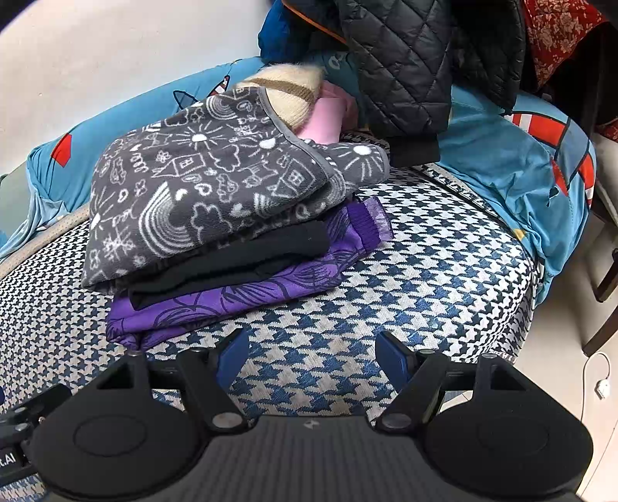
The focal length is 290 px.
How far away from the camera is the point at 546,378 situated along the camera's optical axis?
46.7 centimetres

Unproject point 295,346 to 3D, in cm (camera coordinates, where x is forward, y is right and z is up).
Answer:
(24.0, -1.3, -6.6)

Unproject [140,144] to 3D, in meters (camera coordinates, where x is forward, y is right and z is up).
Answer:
(0.246, -0.179, 0.131)

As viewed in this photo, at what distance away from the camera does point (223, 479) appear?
0.039m

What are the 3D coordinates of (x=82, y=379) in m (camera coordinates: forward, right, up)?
(0.224, -0.250, -0.121)

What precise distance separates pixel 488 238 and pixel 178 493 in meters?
0.369

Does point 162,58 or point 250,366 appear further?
point 162,58

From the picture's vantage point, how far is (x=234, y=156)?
0.813ft

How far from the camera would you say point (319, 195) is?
0.829 ft

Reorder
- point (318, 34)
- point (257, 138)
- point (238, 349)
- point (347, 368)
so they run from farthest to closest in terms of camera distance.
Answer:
point (318, 34)
point (257, 138)
point (347, 368)
point (238, 349)

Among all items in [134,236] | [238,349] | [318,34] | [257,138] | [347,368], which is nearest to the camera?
[238,349]

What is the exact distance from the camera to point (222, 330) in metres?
0.256

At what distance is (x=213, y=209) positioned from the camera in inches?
8.14

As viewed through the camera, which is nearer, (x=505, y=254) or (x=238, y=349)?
(x=238, y=349)

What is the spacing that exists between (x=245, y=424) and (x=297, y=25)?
0.596m

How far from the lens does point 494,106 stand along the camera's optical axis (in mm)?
263

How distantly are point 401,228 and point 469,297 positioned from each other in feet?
0.363

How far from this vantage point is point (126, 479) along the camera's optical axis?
1.31 inches

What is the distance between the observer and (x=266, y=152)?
261mm

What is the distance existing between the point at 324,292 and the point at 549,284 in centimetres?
32.8

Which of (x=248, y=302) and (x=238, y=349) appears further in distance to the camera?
(x=248, y=302)

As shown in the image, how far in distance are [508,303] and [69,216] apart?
74.7cm

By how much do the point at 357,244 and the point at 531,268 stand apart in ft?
0.810
